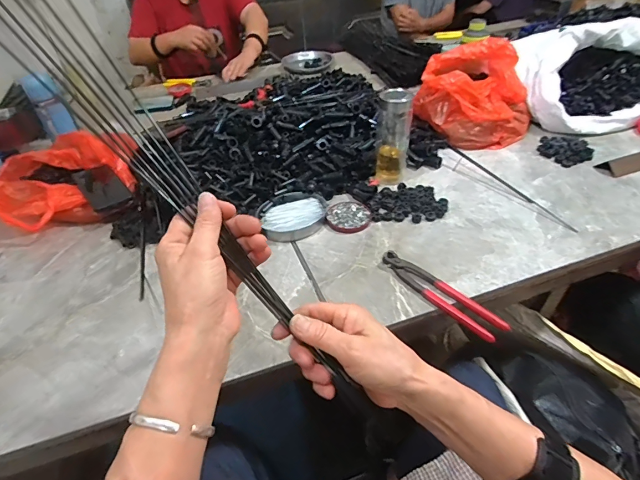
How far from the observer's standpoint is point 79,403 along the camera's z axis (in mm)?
471

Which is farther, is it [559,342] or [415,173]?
[415,173]

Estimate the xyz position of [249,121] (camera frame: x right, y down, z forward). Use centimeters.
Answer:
(-16.1, -26.8, 88.5)

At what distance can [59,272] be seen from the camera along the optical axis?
64.6 centimetres

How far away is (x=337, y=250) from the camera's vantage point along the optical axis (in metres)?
0.669

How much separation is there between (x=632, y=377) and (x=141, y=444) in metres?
0.682

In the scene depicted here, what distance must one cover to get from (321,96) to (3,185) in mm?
758

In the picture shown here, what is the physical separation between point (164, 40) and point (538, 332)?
139.2 centimetres

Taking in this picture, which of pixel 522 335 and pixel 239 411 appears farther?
pixel 239 411

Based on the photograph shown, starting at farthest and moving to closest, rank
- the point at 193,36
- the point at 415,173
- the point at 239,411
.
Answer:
1. the point at 193,36
2. the point at 239,411
3. the point at 415,173

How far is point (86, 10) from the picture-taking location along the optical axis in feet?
5.472

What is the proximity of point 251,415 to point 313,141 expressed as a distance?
27.92 inches

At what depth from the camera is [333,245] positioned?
0.681 metres

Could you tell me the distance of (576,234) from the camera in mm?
669

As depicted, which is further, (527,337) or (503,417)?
(527,337)

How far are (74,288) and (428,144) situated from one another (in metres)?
0.745

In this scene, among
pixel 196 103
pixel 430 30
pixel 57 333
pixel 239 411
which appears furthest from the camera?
pixel 430 30

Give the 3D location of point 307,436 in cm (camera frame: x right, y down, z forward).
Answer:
(-3.4, 50.9, 98.8)

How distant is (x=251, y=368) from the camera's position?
1.634 ft

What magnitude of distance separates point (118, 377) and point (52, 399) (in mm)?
82

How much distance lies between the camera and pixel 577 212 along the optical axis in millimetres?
715

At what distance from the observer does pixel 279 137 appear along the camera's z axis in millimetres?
854

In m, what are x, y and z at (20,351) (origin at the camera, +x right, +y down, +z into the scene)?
(-0.422, 0.157, 0.524)
